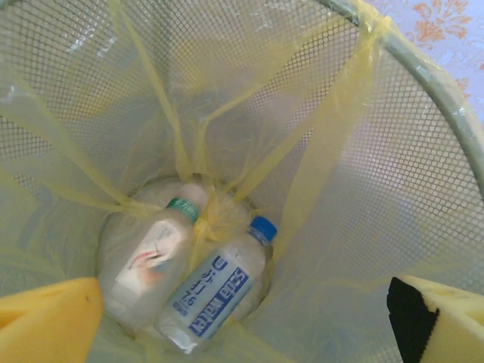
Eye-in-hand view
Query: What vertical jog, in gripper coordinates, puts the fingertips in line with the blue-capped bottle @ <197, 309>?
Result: down by 17.4 cm
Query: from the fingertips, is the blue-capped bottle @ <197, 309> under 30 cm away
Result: yes
